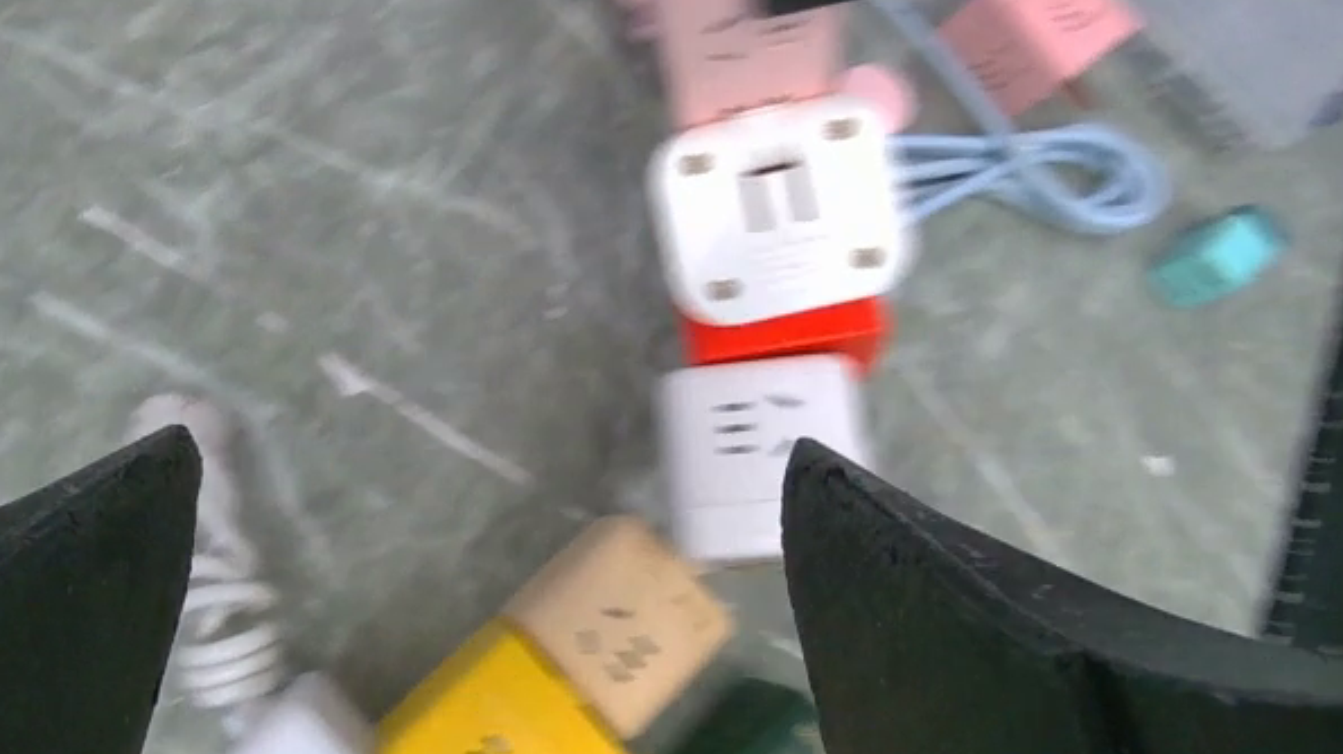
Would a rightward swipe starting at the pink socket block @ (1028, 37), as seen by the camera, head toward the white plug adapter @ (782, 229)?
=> no
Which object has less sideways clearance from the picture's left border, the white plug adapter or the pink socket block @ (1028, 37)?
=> the white plug adapter
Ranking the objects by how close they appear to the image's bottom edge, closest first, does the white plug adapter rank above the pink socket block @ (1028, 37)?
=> yes
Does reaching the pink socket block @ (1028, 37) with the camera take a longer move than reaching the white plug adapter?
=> yes
